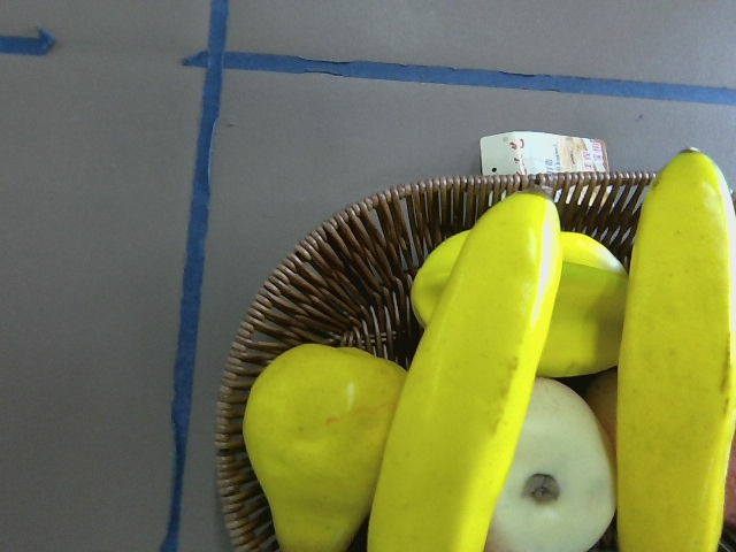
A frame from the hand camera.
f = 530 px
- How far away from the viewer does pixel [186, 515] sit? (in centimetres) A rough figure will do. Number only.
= 26
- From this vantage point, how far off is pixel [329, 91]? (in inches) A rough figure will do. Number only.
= 12
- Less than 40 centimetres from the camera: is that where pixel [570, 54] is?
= Yes.
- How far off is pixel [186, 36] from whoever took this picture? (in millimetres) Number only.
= 295
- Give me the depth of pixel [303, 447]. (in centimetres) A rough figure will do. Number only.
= 19
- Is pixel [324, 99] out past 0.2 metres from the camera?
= Yes.
